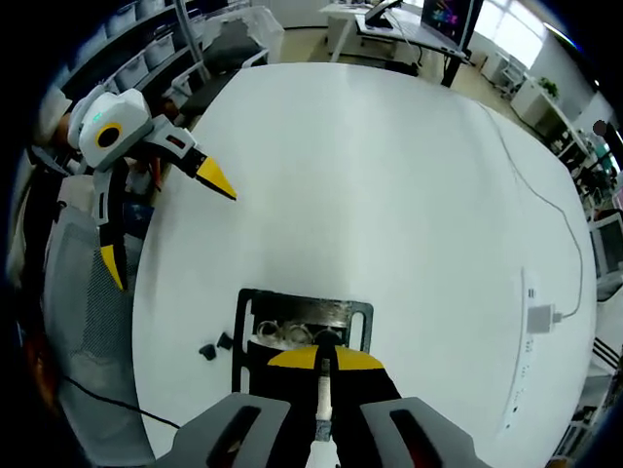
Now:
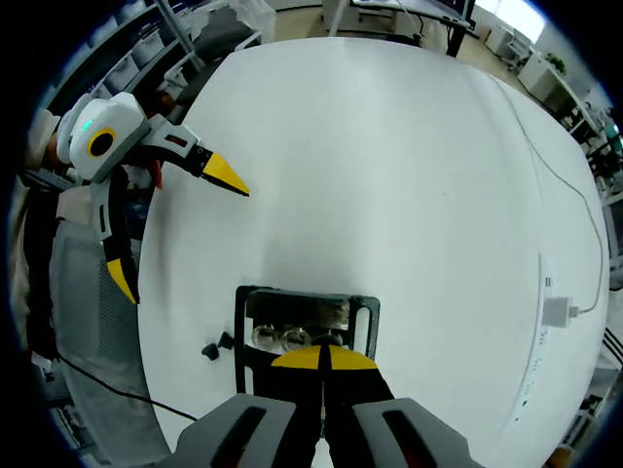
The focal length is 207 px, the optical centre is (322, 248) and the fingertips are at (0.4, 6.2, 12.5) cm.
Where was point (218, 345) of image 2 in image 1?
[217, 345]
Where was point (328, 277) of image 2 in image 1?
[321, 282]
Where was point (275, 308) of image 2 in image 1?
[278, 306]
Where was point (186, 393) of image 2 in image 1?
[178, 395]
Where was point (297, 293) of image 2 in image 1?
[297, 294]
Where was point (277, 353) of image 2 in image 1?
[280, 348]
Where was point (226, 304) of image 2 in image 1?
[223, 306]
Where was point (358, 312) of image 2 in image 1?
[353, 317]
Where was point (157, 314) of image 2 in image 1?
[153, 313]
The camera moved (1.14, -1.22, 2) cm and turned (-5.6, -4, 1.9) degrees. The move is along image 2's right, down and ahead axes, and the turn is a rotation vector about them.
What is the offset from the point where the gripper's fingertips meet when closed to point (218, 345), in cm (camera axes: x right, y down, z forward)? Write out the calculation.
Same point in image 1: (217, 345)
Lens distortion: significant, but it mostly cancels in the depth
Corrected for the turn = (217, 345) rotated by (5.6, 4, -1.9) degrees = (241, 322)
Parallax in x = 241 - 218 = 23 px
Pixels from centre = 241 - 322 = -81 px
Depth = (focal length * move right - pixels from centre * move ahead) / parallax = (207 * 1.14 - (-81) * 2) / 23 = (235.98 - (-162)) / 23 = 397.98 / 23 = 17.3 cm
Right of the camera ≈ -10.5 cm
Down from the camera ≈ 9.8 cm
Offset = (right, down, depth) - fingertips = (-10.5, 9.8, 17.3) - (0.4, 6.2, 12.5) = (-10.9, 3.6, 4.8) cm
Between the fingers? no
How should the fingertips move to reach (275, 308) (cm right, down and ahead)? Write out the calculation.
Same point in image 1: (278, 306)
Lens distortion: small
Corrected for the turn = (278, 306) rotated by (5.6, 4, -1.9) degrees = (295, 285)
Parallax in y = 285 - 308 = -23 px
Pixels from centre = 285 - 248 = 37 px
Depth = (focal length * move down - pixels from centre * move ahead) / parallax = (207 * (-1.22) - 37 * 2) / (-23) = (-252.54 - 74) / (-23) = -326.54 / (-23) = 14.2 cm
Right of the camera ≈ -3.4 cm
Down from the camera ≈ 4.3 cm
Offset = (right, down, depth) - fingertips = (-3.4, 4.3, 14.2) - (0.4, 6.2, 12.5) = (-3.8, -1.9, 1.7) cm
Between the fingers? no
